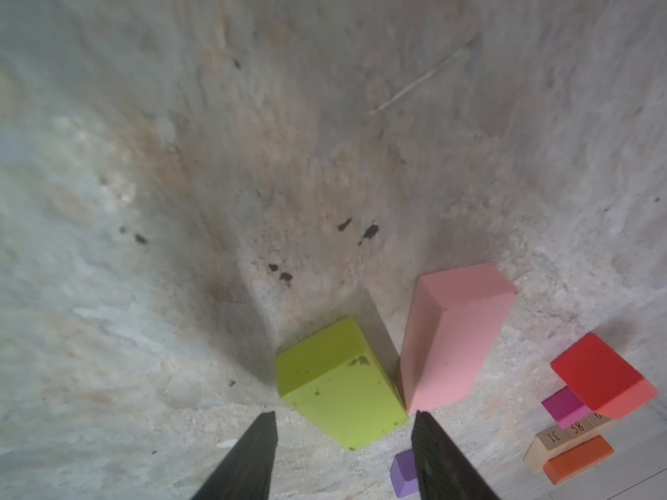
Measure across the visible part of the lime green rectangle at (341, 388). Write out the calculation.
Physical span ~ 3.0 cm
Edges: (299, 413), (381, 366)
Span in the image = sqrt((381 - 299)**2 + (413 - 366)**2) = 95 px
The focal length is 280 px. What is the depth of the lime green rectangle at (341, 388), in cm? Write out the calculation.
Depth = focal length * physical span / span in the image = 280 * 3.0 / 95 = 8.8 cm
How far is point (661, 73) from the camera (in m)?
0.076
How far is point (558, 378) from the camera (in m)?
0.195
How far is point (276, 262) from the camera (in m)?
0.074
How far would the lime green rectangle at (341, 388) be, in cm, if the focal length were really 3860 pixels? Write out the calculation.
Depth = focal length * physical span / span in the image = 3860 * 3.0 / 95 = 121.9 cm
